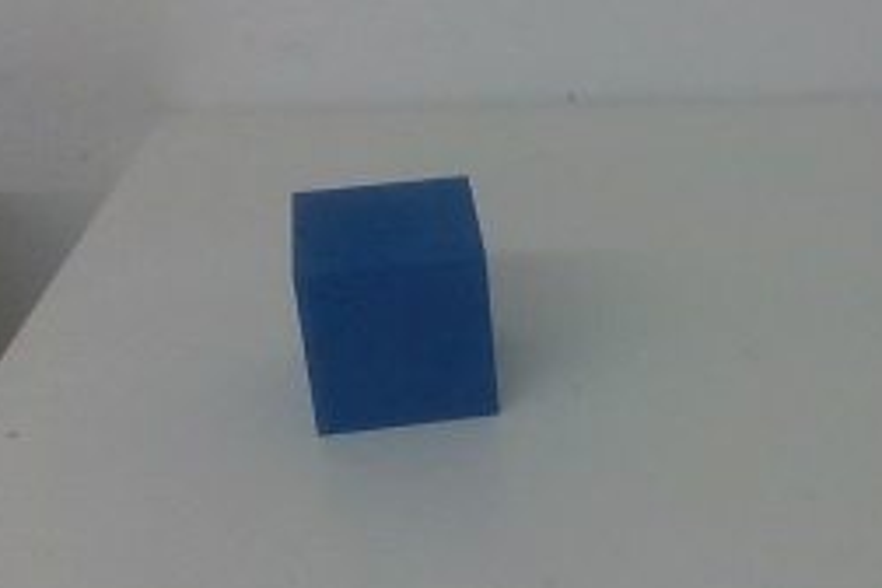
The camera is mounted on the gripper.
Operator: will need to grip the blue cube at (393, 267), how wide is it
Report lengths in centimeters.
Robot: Probably around 5.2 centimeters.
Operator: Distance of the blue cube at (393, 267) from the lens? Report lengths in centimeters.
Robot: Estimated at 42.1 centimeters.
